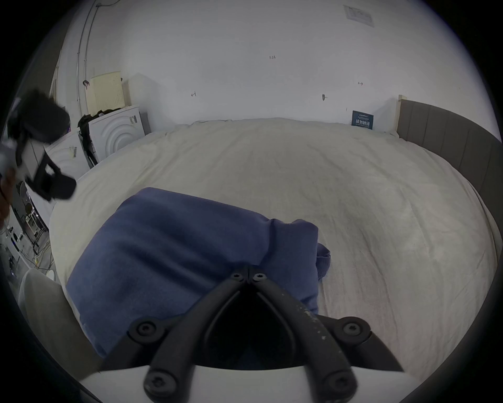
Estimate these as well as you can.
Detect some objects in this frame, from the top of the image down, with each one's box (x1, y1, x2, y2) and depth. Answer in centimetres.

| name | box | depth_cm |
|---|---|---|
| dark blue sign | [352, 110, 374, 130] | 76.5 |
| blue folded cloth | [67, 188, 330, 356] | 9.9 |

